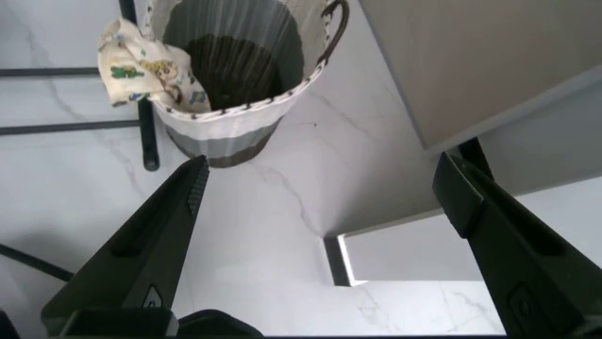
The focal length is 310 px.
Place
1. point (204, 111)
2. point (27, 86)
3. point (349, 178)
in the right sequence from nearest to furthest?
point (204, 111) < point (27, 86) < point (349, 178)

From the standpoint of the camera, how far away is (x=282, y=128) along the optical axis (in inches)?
40.20

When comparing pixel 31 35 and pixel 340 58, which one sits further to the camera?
pixel 340 58

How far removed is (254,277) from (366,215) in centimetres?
43.0

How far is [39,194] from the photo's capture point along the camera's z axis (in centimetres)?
70.5

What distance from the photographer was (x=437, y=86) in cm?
115.4

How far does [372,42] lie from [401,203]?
2.282 ft

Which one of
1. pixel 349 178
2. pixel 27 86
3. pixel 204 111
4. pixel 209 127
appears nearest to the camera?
pixel 209 127

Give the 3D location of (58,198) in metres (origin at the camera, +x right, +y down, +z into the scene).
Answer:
(-0.583, 0.070, 0.719)

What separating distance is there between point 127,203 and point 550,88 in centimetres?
121.3

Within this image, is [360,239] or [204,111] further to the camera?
[360,239]

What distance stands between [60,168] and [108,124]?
158 millimetres

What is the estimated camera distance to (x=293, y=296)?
876 mm

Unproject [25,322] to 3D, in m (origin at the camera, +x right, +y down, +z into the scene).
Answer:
(-0.600, 0.333, 0.650)

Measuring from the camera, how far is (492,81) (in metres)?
0.99

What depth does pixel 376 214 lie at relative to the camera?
1.07 metres

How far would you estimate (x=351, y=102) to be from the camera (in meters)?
1.17

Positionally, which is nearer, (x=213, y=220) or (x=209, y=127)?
(x=209, y=127)

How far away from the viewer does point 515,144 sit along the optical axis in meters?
1.10

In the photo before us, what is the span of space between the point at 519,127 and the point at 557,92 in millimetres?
229

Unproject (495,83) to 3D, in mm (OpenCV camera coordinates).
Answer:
(631, -278, 985)

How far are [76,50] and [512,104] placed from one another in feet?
4.29

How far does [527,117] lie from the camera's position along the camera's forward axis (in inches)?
40.83
